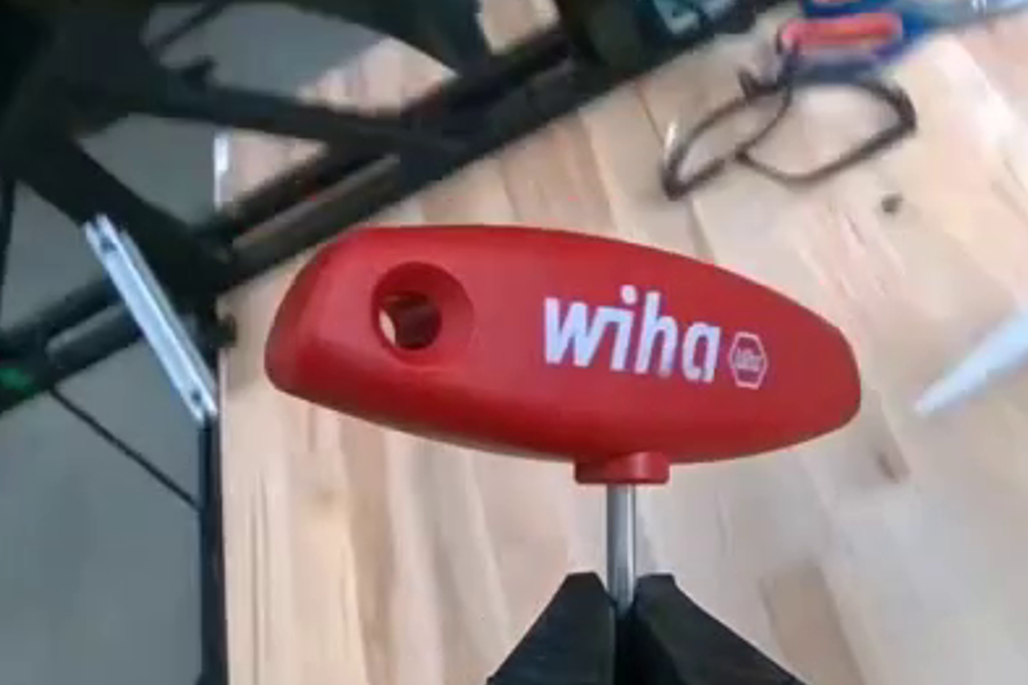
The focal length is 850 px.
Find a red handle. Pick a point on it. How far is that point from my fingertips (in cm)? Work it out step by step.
Where the fingertips would meet: pixel (623, 609), depth ≈ 10.9 cm
Red handle: pixel (511, 341), depth ≈ 8.2 cm
Forward = object depth - fingertip depth = 8.2 - 10.9 = -2.7 cm
Right of the fingertips ≈ -1.3 cm
Down from the fingertips ≈ -3.0 cm
Straight-line distance = √(forward² + right² + down²) = √((-2.7)² + (-1.3)² + (-3.0)²) = 4.2 cm
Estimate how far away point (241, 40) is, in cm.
236.5
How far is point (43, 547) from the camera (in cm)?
181.0
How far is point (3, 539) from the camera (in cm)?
187.1
